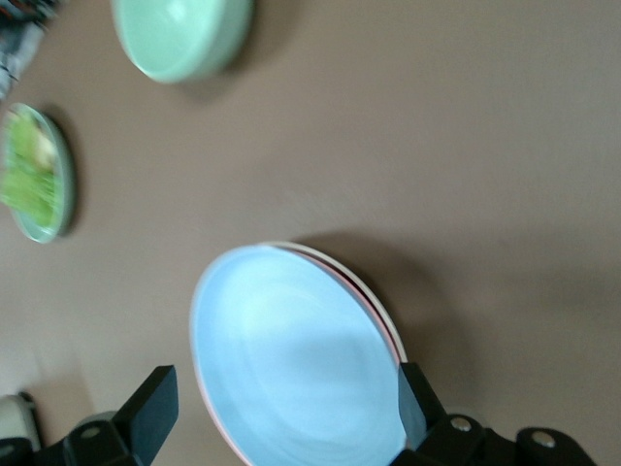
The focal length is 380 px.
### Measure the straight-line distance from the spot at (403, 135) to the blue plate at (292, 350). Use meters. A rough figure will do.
They're about 0.18 meters apart.

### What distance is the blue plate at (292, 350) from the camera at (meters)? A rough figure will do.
0.29 meters.

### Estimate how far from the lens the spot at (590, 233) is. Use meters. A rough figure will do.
The depth is 0.19 meters.

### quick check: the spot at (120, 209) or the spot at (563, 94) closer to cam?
The spot at (563, 94), it seems.

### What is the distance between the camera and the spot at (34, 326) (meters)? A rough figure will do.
I'd say 0.64 meters.

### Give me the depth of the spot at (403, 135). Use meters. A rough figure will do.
It's about 0.24 meters away.

